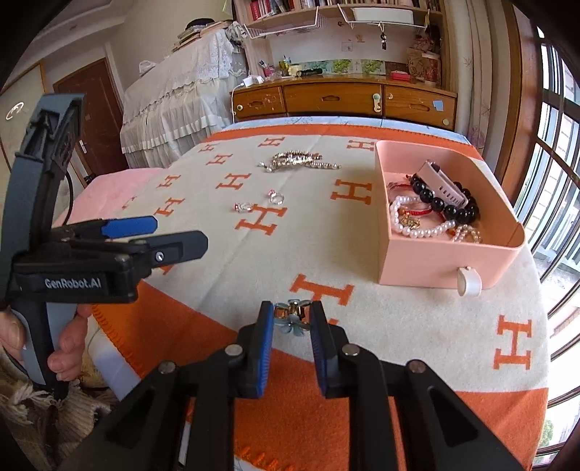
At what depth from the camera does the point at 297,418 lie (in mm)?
105

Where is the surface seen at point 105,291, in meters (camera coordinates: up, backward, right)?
(-0.018, -0.071, -0.081)

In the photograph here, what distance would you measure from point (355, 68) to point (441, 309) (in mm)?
1564

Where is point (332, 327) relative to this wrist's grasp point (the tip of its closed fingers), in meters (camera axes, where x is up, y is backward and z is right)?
(0.001, 0.033, 0.018)

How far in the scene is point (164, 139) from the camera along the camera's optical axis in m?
1.321

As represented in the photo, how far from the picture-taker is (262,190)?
278mm

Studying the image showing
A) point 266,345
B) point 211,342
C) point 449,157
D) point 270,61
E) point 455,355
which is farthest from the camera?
point 270,61

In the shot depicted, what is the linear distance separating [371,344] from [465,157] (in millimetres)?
248

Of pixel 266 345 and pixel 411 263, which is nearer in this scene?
pixel 266 345

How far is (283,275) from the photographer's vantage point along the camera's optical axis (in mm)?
181

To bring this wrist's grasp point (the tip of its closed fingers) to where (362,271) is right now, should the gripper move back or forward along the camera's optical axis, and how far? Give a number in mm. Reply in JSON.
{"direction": "forward", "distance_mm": 40}

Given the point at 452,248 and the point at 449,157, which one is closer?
the point at 452,248

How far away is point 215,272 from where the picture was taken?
0.640 ft

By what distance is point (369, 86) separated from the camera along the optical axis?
28.80 inches

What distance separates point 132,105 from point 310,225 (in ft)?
7.803

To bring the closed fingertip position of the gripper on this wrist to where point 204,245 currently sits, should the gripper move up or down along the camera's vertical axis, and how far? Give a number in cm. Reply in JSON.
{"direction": "up", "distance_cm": 4.0}

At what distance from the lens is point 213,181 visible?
326mm

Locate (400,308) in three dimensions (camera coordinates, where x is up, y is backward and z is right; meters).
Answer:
(-0.042, -0.142, 0.079)

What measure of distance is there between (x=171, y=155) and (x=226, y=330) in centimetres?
170.9

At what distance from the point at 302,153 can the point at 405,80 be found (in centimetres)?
93.4

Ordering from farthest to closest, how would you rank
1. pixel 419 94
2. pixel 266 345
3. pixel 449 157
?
pixel 419 94, pixel 449 157, pixel 266 345

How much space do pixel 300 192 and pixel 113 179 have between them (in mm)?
1388

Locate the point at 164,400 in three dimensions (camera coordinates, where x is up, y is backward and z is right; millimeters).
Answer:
(-47, -49, -39)

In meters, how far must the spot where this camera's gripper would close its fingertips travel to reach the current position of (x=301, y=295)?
0.037

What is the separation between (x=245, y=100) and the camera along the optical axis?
1.018 m

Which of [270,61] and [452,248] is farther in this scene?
[270,61]

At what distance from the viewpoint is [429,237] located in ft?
0.579
